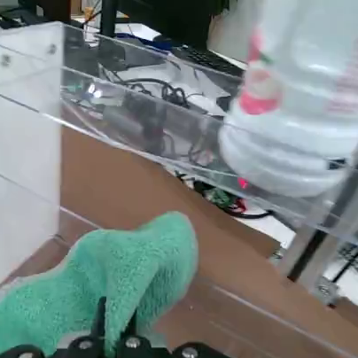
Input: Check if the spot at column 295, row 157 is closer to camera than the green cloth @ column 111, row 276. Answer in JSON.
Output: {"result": false}
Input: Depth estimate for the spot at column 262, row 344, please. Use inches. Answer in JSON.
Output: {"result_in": 12}
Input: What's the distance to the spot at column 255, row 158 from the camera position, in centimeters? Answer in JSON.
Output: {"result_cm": 17}
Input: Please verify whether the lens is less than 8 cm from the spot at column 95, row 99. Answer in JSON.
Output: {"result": false}
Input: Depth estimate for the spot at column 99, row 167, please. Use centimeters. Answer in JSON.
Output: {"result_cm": 48}
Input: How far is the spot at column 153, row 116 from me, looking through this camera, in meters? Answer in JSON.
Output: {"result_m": 0.17}
